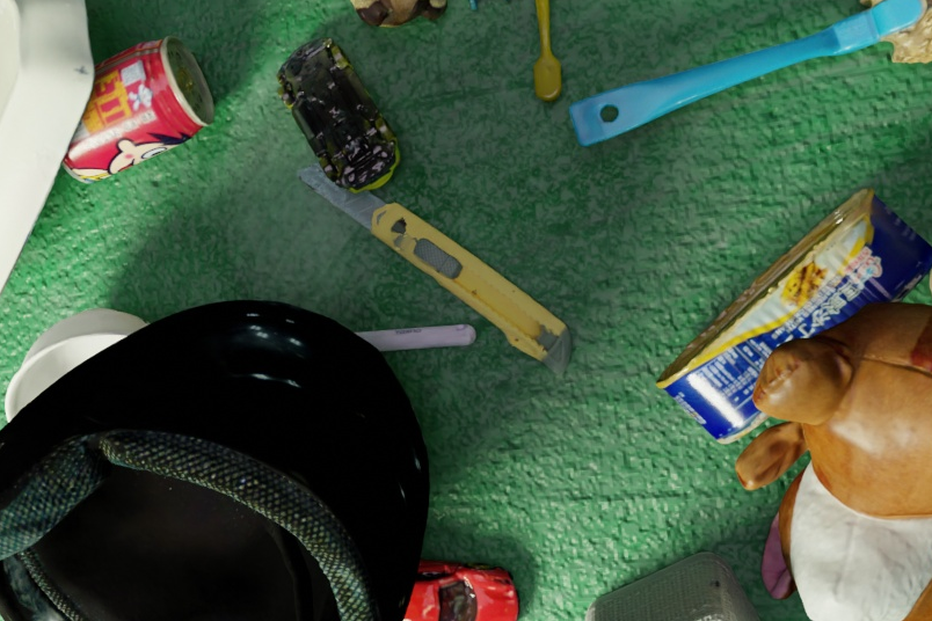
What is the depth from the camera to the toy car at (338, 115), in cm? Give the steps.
Edge pixels: (296, 49), (381, 187)
Real span across the line of sight ≈ 10.0 cm
Apparent span = √((381 - 296)² + (187 - 49)²) = 162 px
Focal length ≈ 1060 px
Distance from the camera = focal length · real span / apparent span = 1060 · 10.0 / 162 = 65.4 cm
